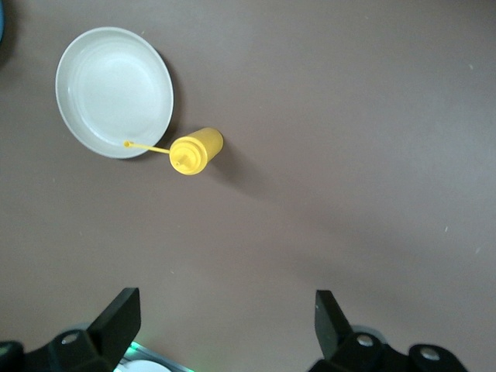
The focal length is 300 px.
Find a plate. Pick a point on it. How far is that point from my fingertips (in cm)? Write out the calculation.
Where the fingertips would meet: pixel (230, 296), depth ≈ 16.4 cm
Plate: pixel (112, 79), depth ≈ 48.7 cm
Ahead = object depth − fingertip depth = 48.7 − 16.4 = 32.3 cm
Right of the fingertips ≈ -21.3 cm
Down from the fingertips ≈ -23.6 cm
Straight-line distance = √(ahead² + right² + down²) = √(32.3² + (-21.3)² + (-23.6)²) = 45.3 cm
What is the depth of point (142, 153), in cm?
51.8
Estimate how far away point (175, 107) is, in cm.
49.1
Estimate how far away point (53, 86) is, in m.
0.508
